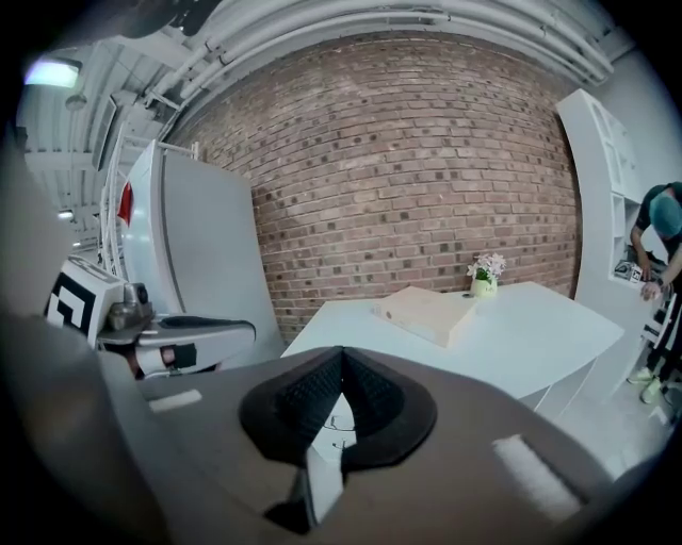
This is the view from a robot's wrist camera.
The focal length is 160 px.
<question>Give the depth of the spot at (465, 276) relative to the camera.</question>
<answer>The z-distance from the camera to the spot at (465, 276) is 706 mm.</answer>
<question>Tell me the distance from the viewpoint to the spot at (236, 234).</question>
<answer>The depth of the spot at (236, 234) is 664 mm.</answer>
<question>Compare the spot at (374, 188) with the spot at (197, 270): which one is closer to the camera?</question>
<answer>For the spot at (374, 188) versus the spot at (197, 270), closer to the camera is the spot at (197, 270).</answer>
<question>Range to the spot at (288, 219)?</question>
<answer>The spot at (288, 219) sits 828 mm from the camera.</answer>
